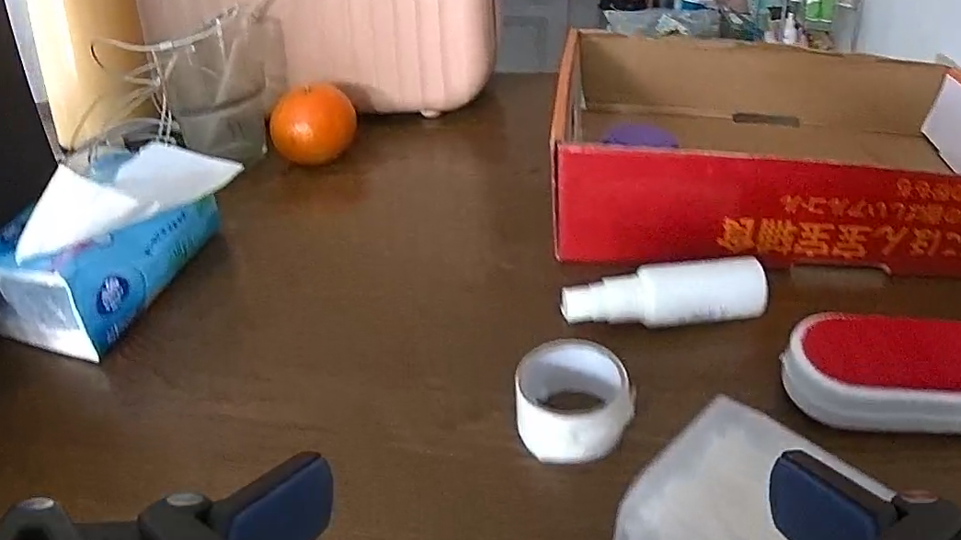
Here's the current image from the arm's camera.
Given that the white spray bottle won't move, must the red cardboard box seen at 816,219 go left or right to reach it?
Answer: Left
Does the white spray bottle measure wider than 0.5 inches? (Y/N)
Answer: Y
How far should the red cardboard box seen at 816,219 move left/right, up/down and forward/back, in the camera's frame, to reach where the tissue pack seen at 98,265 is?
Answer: 14.5 inches left, 1.0 inches down and 1.8 inches back
